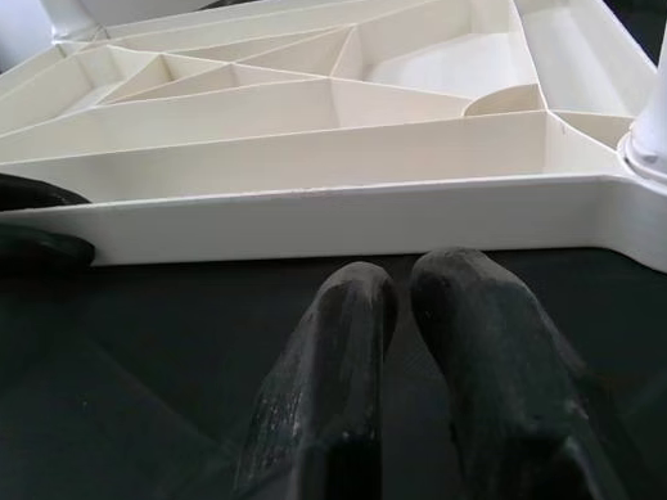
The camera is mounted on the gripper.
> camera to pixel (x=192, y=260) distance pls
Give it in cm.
Around 20.8 cm.
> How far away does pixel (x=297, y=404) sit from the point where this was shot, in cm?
Depth: 6.2 cm.
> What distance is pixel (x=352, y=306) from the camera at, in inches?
3.0 in.
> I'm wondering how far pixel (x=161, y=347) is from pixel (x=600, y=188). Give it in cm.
Roughly 15.2 cm in a straight line.
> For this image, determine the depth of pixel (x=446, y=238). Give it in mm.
177 mm, roughly.
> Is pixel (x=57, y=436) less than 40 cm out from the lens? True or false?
True.
